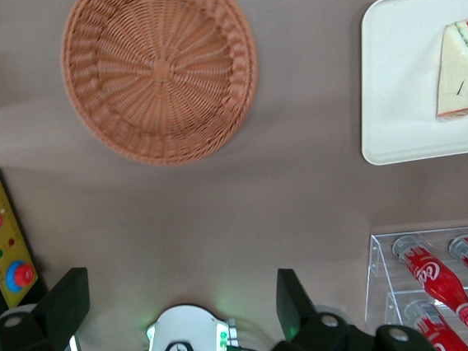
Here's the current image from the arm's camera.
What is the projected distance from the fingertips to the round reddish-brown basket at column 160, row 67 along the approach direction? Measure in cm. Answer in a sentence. Projected onto the approach axis, the distance from the fingertips to the round reddish-brown basket at column 160, row 67 comes to 37.9 centimeters.
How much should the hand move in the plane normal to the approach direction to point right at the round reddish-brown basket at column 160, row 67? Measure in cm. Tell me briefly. You'd move 6.4 centimeters to the left and 15.8 centimeters up.
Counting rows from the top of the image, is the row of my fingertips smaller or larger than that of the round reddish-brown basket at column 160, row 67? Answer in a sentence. The row number is larger for the fingertips.
